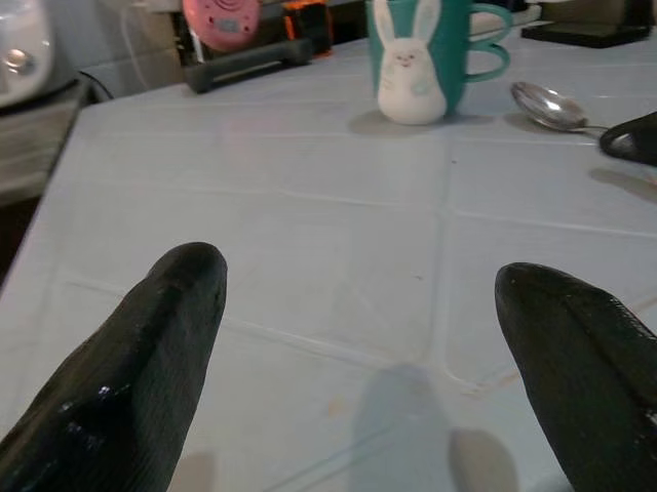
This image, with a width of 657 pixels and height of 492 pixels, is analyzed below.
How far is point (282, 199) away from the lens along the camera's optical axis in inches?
10.77

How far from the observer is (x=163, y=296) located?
0.237 feet

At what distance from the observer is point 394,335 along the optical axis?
0.546 feet

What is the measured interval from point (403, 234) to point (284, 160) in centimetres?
14.2

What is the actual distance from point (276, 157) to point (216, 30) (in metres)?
0.36

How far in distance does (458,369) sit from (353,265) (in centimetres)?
7.5

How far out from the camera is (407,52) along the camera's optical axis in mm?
300

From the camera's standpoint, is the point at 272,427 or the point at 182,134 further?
the point at 182,134

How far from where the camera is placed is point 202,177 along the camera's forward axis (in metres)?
0.32

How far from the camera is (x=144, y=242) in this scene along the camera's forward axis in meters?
0.26

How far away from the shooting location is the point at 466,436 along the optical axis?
130 millimetres

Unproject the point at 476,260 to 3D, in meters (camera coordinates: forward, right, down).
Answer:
(0.195, 0.067, 0.007)

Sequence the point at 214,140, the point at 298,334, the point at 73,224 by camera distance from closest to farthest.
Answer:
the point at 298,334 < the point at 73,224 < the point at 214,140

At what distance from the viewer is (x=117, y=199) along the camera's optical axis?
314mm

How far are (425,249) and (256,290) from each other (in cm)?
8.6

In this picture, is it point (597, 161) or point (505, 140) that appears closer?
point (597, 161)

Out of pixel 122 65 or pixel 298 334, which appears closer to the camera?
pixel 298 334

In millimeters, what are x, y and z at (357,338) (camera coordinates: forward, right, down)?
(168, 10, 38)

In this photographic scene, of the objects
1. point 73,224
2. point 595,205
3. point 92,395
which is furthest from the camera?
point 73,224

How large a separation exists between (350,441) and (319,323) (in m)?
0.05

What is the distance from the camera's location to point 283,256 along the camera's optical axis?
22.1 centimetres

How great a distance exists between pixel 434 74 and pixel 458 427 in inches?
10.00

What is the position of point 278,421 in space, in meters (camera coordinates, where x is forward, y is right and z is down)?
(0.144, -0.019, 0.061)
